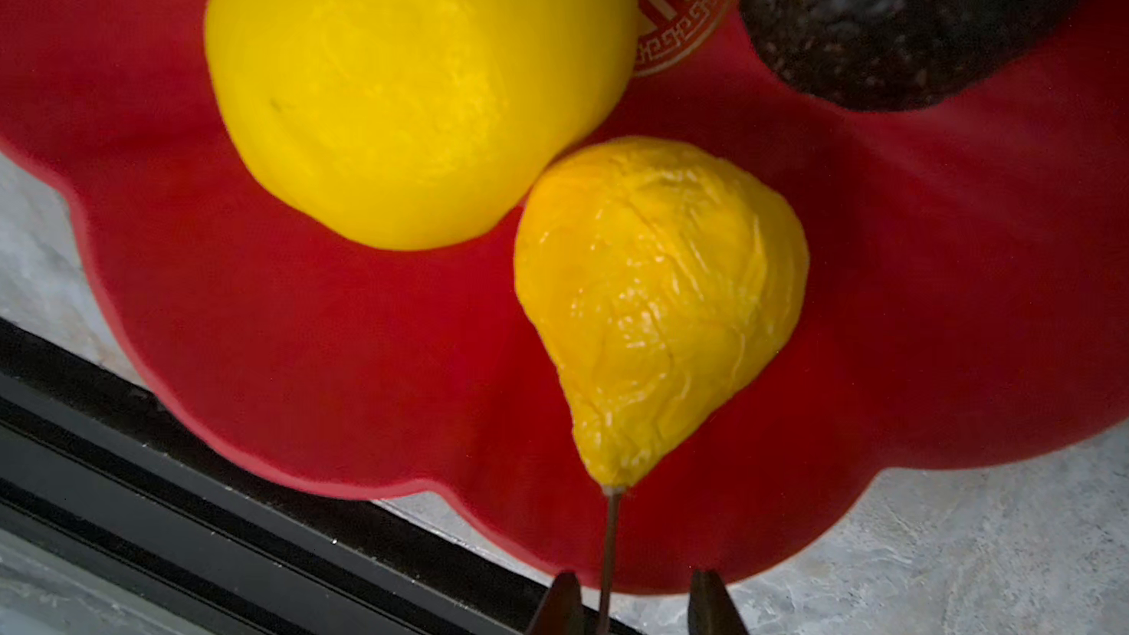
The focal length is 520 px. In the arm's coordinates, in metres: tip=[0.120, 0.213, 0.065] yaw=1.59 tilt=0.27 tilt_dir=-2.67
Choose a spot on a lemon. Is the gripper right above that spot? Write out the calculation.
Lemon: at (418, 49)
Going straight down, the gripper lands at: (633, 565)
Offset right in the image: about -0.029 m
Offset up in the image: about 0.087 m
Image right, in the arm's axes = (cos(yaw), sin(yaw)) = (cos(1.59), sin(1.59)) = (-0.019, 1.000)
Image up, in the arm's axes = (-sin(yaw), cos(yaw)) = (-1.000, -0.019)
Move = offset right * image right + offset up * image up = -0.029 * (-0.019, 1.000) + 0.087 * (-1.000, -0.019) = (-0.086, -0.031) m
Goal = tip + move = (0.120, 0.213) + (-0.086, -0.031) = (0.034, 0.182) m
Distance to move = sqrt((-0.086)^2 + (-0.031)^2) = 0.091 m
Lined up (within 0.02 m)? 0.091 >= 0.02, so no
